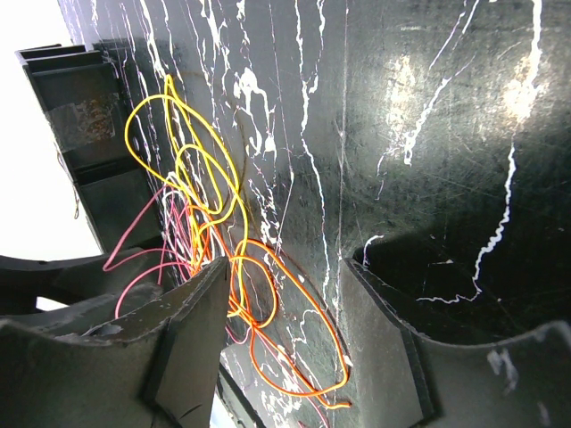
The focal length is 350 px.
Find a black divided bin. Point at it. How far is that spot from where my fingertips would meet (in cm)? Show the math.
Where the fingertips would meet: at (284, 263), depth ≈ 14.9 cm
Black divided bin: at (76, 86), depth ≈ 35.0 cm
Ahead = object depth - fingertip depth = 35.0 - 14.9 = 20.1 cm
Right of the fingertips ≈ -21.4 cm
Down from the fingertips ≈ -15.2 cm
Total distance = sqrt(ahead^2 + right^2 + down^2) = sqrt(20.1^2 + (-21.4)^2 + (-15.2)^2) = 33.1 cm
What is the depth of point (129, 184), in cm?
42.6
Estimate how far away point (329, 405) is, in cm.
22.2
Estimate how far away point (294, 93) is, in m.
0.138
